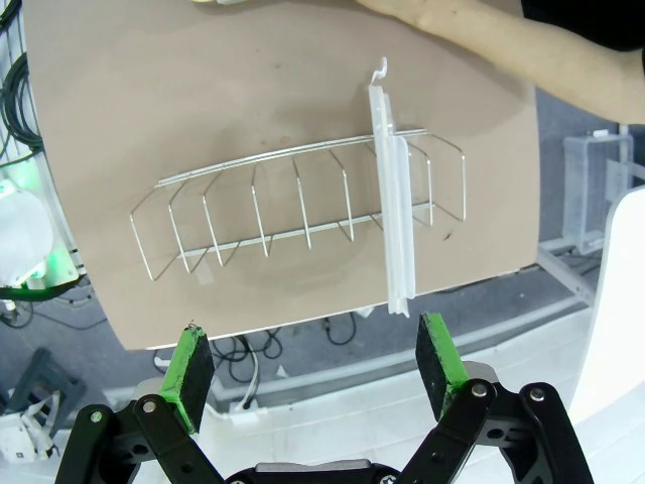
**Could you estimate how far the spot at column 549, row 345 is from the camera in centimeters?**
158.7

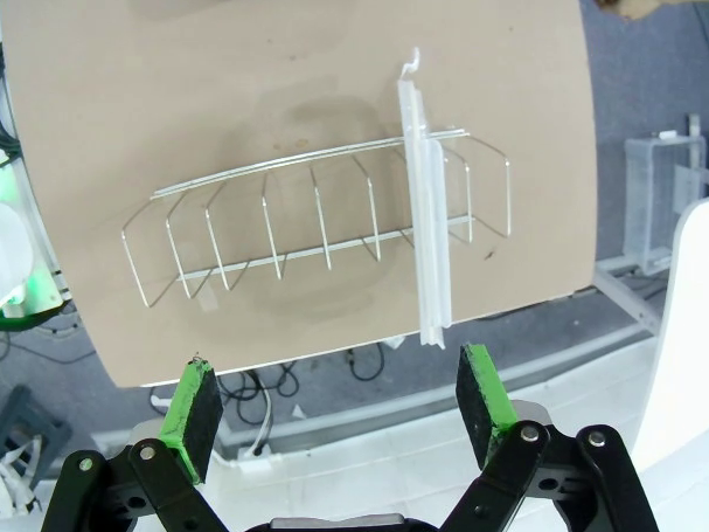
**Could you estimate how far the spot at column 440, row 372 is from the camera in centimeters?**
164.2

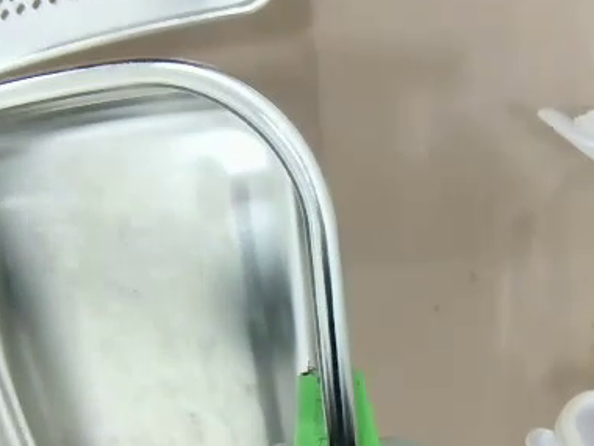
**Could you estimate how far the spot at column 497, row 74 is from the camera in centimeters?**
29.1

